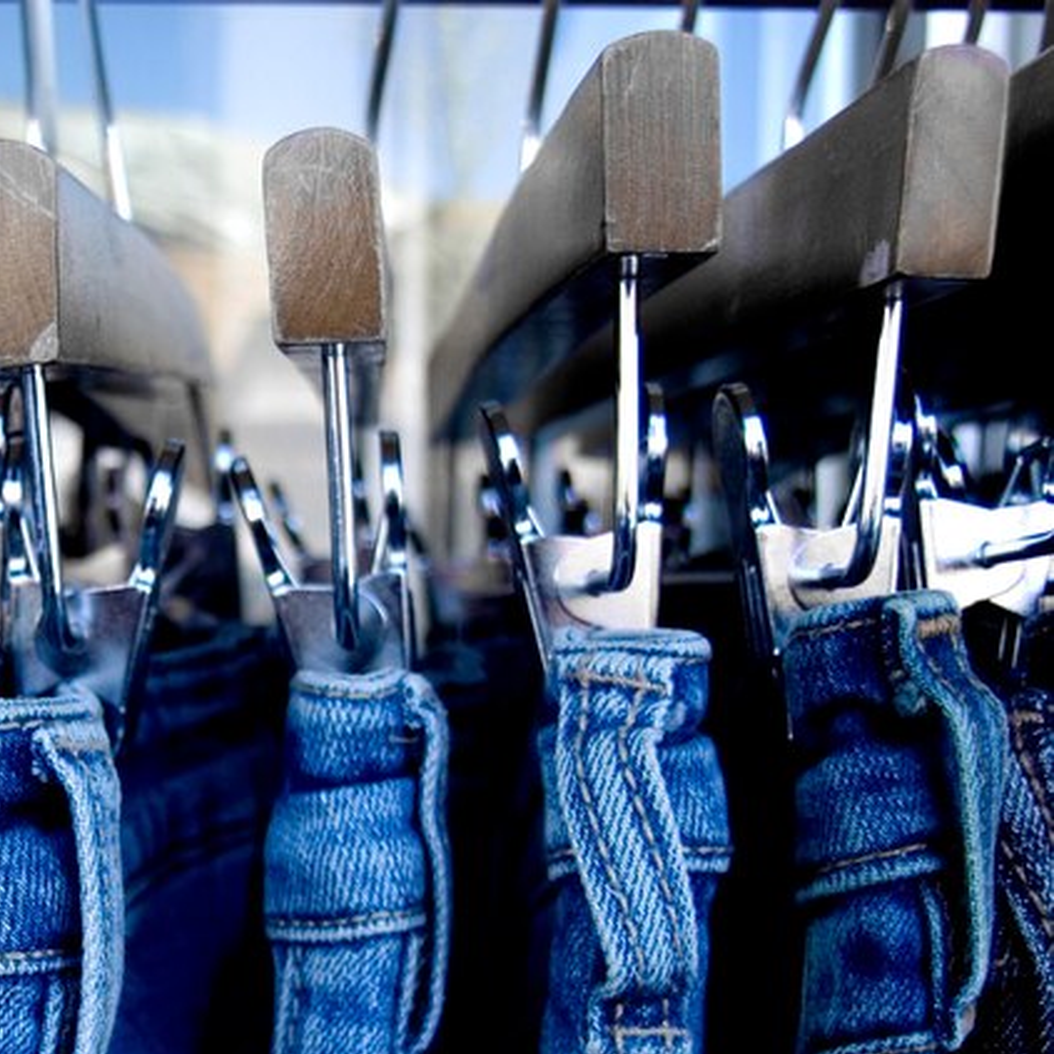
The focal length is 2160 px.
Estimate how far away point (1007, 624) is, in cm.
36.6
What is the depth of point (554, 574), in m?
0.368
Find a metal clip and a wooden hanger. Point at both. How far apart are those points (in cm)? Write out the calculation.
Metal clip: pixel (95, 614), depth ≈ 36.5 cm
Wooden hanger: pixel (98, 340), depth ≈ 35.6 cm
Gap in the image plane ≈ 4.4 cm
Depth gap = 36.5 - 35.6 = 0.9 cm
Distance = √(gap in the image plane² + depth gap²) = √(4.4² + 0.9²) = 4.5 cm
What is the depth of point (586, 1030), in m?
0.325
